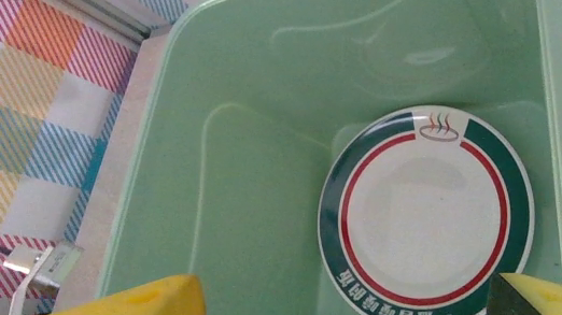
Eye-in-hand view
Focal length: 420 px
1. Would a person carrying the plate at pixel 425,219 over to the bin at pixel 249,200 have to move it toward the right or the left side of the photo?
left
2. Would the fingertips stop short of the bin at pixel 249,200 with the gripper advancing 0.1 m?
yes
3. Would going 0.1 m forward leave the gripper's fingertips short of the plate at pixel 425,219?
yes
